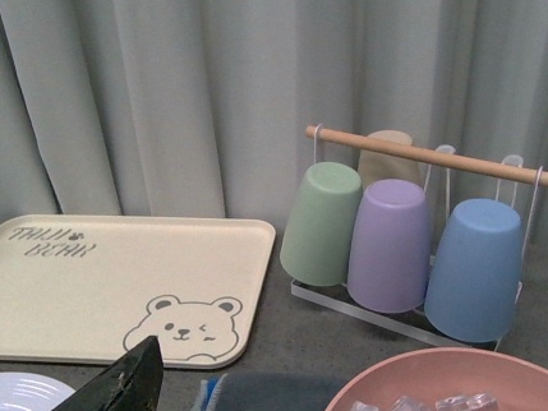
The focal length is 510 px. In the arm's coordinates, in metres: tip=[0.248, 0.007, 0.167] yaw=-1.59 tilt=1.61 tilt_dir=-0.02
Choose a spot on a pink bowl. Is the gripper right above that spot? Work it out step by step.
Pink bowl: at (538, 401)
Where the gripper would land: below the picture
Gap right in the picture ≈ 0.137 m
Gap up in the picture ≈ 0.177 m
Picture right, in the arm's axes = (cos(yaw), sin(yaw)) = (cos(-1.59), sin(-1.59)) = (-0.019, -1.000)
Picture up, in the arm's axes = (-sin(yaw), cos(yaw)) = (1.000, -0.019)
Move = gap right × picture right + gap up × picture up = 0.137 × (-0.019, -1.000) + 0.177 × (1.000, -0.019) = (0.174, -0.140) m
Goal = tip + move = (0.248, 0.007) + (0.174, -0.140) = (0.422, -0.133) m
Distance to move = √(0.174² + (-0.140)²) = 0.223 m
Lined up (within 0.02 m)? 0.223 ≥ 0.02, so no
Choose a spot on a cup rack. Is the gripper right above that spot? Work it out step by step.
Cup rack: at (410, 324)
Where the gripper would land: below the picture
Gap right in the picture ≈ 0.078 m
Gap up in the picture ≈ 0.336 m
Picture right, in the arm's axes = (cos(yaw), sin(yaw)) = (cos(-1.59), sin(-1.59)) = (-0.019, -1.000)
Picture up, in the arm's axes = (-sin(yaw), cos(yaw)) = (1.000, -0.019)
Move = gap right × picture right + gap up × picture up = 0.078 × (-0.019, -1.000) + 0.336 × (1.000, -0.019) = (0.335, -0.084) m
Goal = tip + move = (0.248, 0.007) + (0.335, -0.084) = (0.583, -0.077) m
Distance to move = √(0.335² + (-0.084)²) = 0.345 m
Lined up (within 0.02 m)? 0.345 ≥ 0.02, so no
